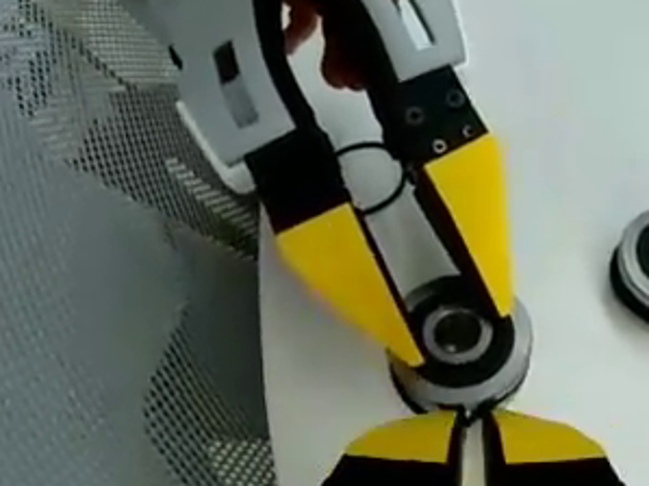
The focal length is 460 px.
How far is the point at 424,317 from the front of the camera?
5.08 inches

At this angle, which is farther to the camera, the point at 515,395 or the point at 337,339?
the point at 337,339

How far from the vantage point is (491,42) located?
237 mm

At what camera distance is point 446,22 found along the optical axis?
0.371ft

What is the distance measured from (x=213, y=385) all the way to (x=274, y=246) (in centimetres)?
6.1

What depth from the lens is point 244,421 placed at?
158mm

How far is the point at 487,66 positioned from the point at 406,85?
137 millimetres

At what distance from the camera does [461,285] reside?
5.21 inches

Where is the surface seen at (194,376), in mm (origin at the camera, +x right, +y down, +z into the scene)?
(-53, 51, 168)

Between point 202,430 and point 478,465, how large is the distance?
9.6 centimetres

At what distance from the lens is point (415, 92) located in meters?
0.114

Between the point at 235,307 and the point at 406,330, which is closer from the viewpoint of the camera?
the point at 406,330

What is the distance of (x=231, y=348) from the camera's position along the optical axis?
179 mm

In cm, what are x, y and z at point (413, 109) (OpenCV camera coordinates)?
(2.2, -3.4, 11.3)

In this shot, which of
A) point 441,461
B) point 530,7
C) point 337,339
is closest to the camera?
point 441,461

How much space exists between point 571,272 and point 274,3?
13.6 cm

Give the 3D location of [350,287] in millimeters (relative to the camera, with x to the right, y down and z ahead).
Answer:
(6, 11, 113)

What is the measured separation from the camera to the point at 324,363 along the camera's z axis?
0.499ft

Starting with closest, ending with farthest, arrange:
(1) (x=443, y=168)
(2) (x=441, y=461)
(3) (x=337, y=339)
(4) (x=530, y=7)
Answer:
(2) (x=441, y=461) < (1) (x=443, y=168) < (3) (x=337, y=339) < (4) (x=530, y=7)

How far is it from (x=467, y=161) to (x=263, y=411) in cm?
11.4

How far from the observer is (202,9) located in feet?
0.384

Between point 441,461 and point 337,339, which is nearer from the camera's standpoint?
point 441,461

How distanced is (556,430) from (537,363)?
4.5cm
